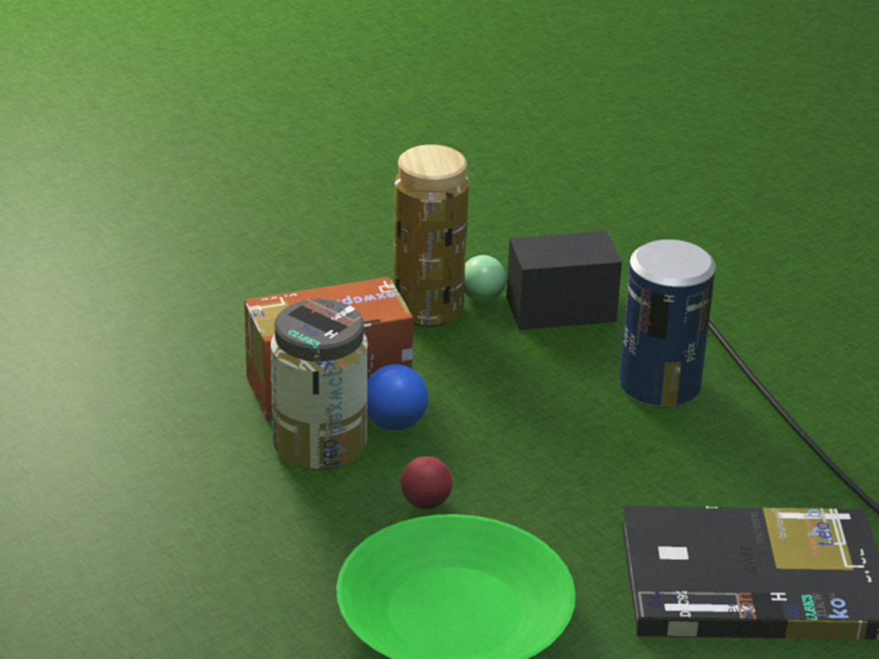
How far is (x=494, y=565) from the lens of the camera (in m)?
1.448

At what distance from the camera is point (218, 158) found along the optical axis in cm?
194.3

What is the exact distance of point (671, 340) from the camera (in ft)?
5.199

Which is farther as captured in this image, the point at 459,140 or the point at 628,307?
the point at 459,140

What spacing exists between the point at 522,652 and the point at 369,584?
0.414ft

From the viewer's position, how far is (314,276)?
1773mm

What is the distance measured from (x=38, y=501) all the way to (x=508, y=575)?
0.354 metres

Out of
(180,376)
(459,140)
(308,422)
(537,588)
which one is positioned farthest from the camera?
(459,140)

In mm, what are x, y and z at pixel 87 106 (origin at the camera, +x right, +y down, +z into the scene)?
(-349, -221, 2024)

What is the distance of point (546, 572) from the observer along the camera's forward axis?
1.428m

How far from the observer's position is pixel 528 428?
1597 millimetres

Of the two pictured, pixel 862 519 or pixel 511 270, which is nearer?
pixel 862 519

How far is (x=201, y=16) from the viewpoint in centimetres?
220.3

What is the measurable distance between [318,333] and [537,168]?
512 millimetres

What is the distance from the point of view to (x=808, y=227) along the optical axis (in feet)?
6.128

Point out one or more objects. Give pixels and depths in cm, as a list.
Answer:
- ball (483,278): 172.1 cm

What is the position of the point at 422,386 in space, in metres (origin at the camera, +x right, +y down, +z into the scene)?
(-0.013, 0.044, 1.572)

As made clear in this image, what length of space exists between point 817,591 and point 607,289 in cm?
37.9
